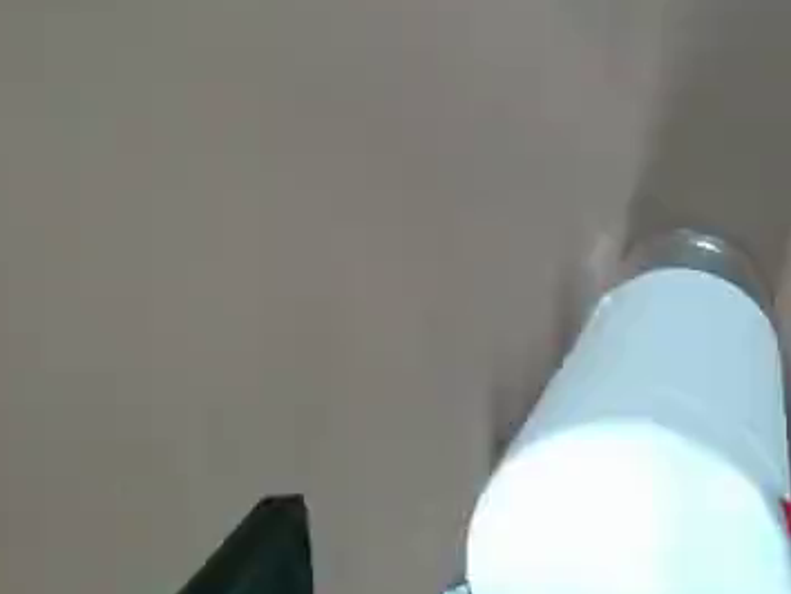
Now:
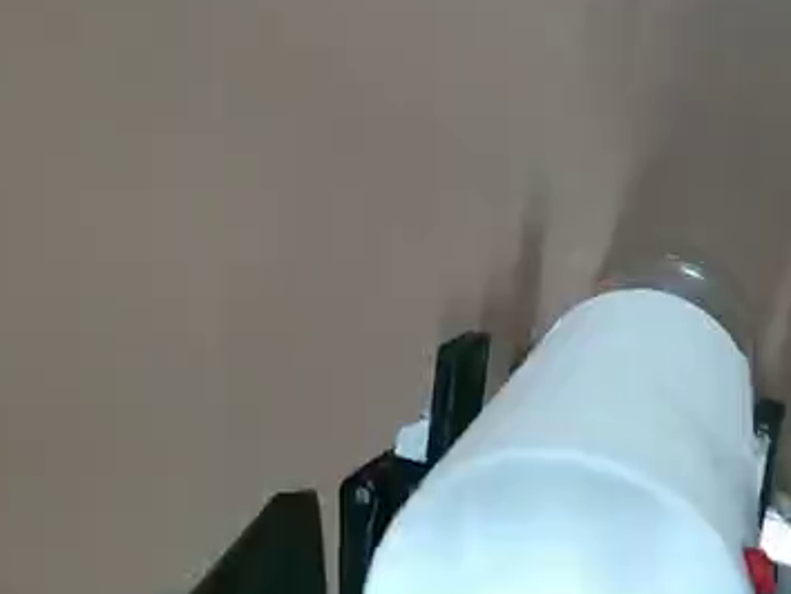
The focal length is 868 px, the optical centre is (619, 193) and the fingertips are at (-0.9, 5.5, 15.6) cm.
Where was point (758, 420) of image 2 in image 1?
[785, 399]
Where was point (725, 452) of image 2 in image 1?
[758, 414]
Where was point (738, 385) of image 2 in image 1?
[766, 349]
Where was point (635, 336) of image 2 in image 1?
[668, 310]
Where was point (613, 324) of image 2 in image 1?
[648, 301]
